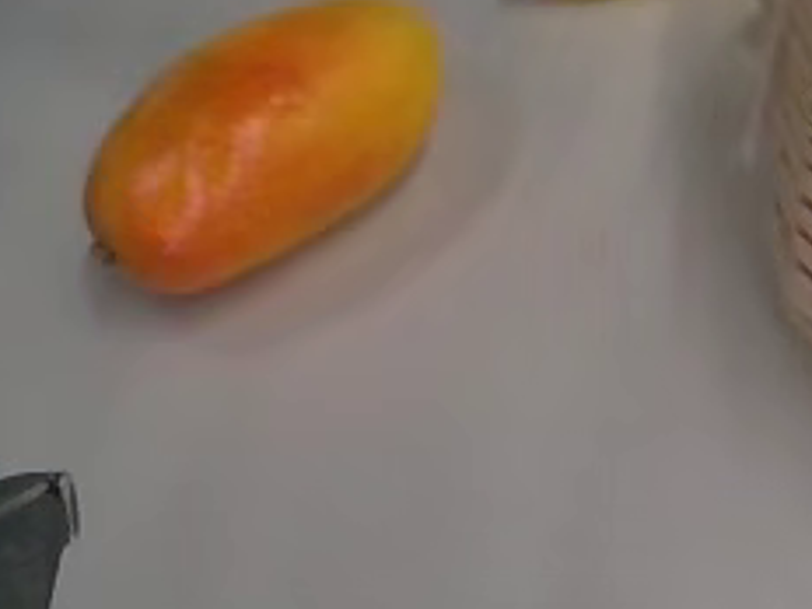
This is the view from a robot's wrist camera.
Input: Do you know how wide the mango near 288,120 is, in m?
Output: 0.055 metres
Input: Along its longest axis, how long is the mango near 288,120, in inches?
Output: 4.1 inches
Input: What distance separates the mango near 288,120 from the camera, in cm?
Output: 33.7 centimetres
